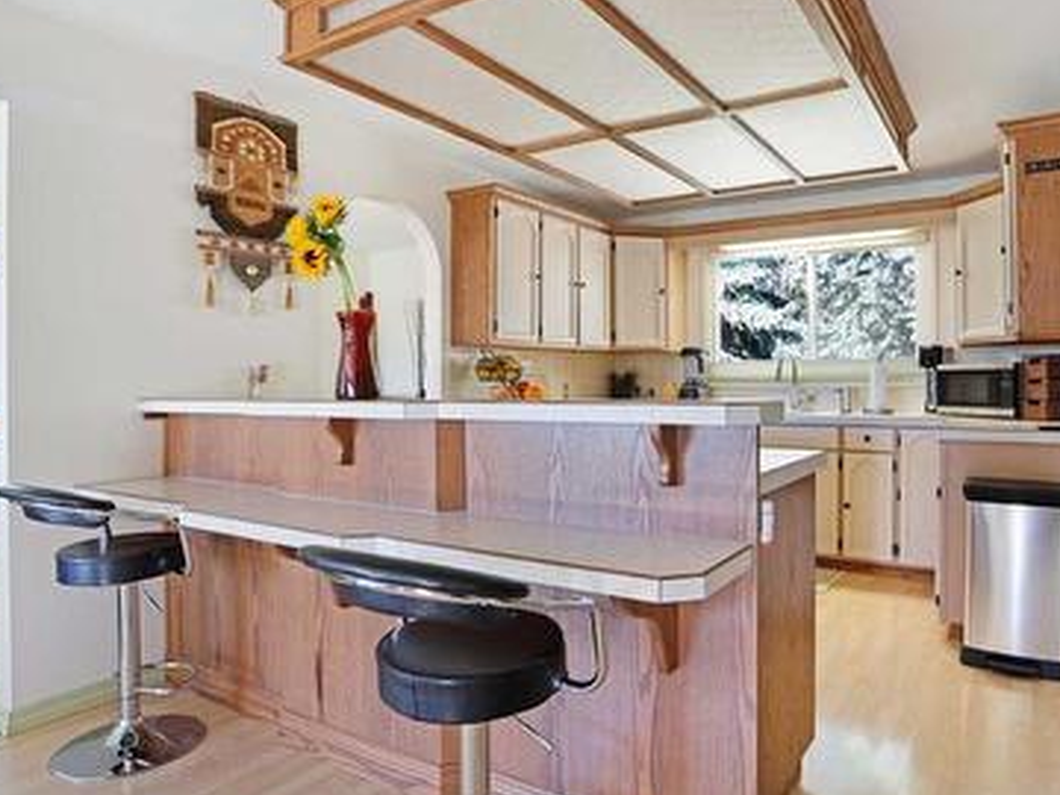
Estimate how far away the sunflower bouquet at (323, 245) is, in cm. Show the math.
Edges: (338, 195), (347, 310)
Actual size: about 36.5 cm
Size in the image = sqrt((347 - 338)^2 + (310 - 195)^2) = 115 px
Focal length: about 740 px
Distance from the camera = focal length * actual size / size in the image = 740 * 36.5 / 115 = 234.9 cm
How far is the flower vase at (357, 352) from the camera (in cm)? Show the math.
Edges: (364, 292), (363, 400)
Actual size: about 36.5 cm
Size in the image = sqrt((364 - 363)^2 + (400 - 292)^2) = 108 px
Distance from the camera = focal length * actual size / size in the image = 740 * 36.5 / 108 = 250.1 cm
